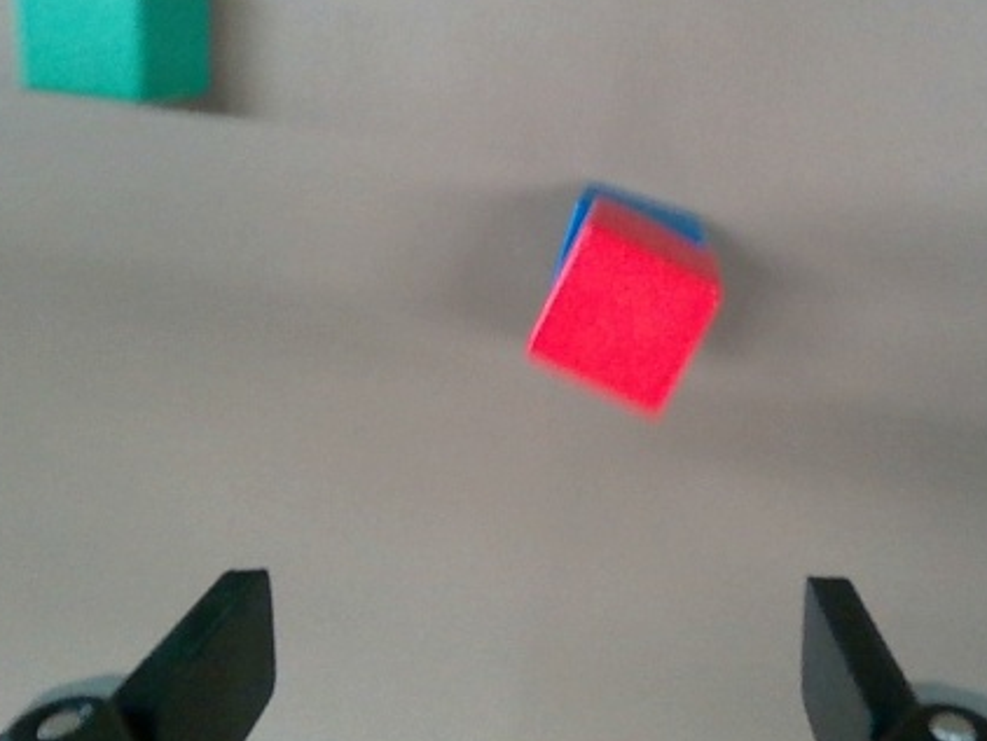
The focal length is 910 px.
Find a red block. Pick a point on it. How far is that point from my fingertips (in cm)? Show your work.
Where the fingertips would meet: pixel (547, 599), depth ≈ 16.4 cm
Red block: pixel (625, 309), depth ≈ 30.2 cm
Forward = object depth - fingertip depth = 30.2 - 16.4 = 13.8 cm
Right of the fingertips ≈ 1.7 cm
Down from the fingertips ≈ -4.7 cm
Distance = √(forward² + right² + down²) = √(13.8² + 1.7² + (-4.7)²) = 14.7 cm
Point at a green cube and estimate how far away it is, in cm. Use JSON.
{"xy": [113, 29], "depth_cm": 32.1}
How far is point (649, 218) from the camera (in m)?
0.34
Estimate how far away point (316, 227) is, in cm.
37.9
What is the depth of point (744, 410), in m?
0.38
